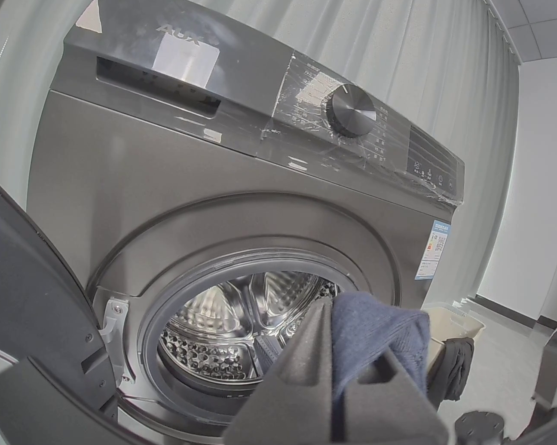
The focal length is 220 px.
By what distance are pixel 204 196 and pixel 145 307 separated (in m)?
0.140

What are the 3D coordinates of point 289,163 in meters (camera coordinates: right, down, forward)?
(0.010, -0.060, 0.220)

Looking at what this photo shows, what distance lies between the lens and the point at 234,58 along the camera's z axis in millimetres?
173

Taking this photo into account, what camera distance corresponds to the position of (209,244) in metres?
0.236

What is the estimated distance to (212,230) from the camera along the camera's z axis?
232 millimetres

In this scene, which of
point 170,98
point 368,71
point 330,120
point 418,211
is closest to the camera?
point 170,98

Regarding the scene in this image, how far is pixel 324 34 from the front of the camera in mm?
672

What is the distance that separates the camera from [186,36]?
0.511 ft

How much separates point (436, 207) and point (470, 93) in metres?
1.506

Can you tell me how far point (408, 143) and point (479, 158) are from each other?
161.2 cm

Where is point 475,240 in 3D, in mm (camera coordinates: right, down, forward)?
(1616, 228, 1423)

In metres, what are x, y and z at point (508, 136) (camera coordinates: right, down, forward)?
(2.199, -0.759, 1.309)

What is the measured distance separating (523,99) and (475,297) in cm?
232.5

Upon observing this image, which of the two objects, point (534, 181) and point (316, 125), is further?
point (534, 181)

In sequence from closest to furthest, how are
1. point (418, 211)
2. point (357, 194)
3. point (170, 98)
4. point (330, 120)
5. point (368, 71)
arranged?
point (170, 98) < point (330, 120) < point (357, 194) < point (418, 211) < point (368, 71)

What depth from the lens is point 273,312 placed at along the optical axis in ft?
2.131

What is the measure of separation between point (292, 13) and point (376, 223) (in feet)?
2.813

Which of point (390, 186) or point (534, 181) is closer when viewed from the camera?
point (390, 186)

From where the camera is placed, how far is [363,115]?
0.212 metres

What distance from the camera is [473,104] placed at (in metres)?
1.024

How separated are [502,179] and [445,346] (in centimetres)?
194.8

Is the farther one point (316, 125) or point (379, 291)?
point (379, 291)

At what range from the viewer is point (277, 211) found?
9.65 inches
